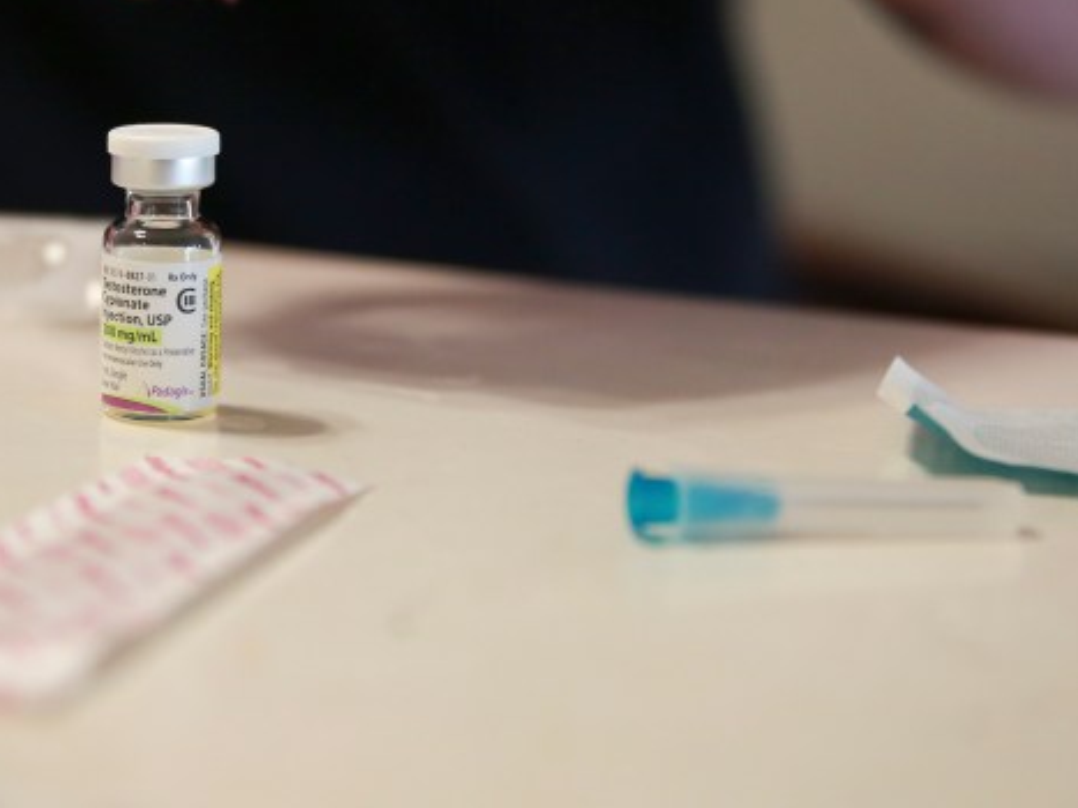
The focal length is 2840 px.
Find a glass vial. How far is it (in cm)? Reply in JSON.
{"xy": [160, 278], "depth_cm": 39.2}
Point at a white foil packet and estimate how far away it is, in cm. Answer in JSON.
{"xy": [65, 582], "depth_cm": 33.1}
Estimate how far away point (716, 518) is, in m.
0.354
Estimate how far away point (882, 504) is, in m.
0.357
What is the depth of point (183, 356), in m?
0.392
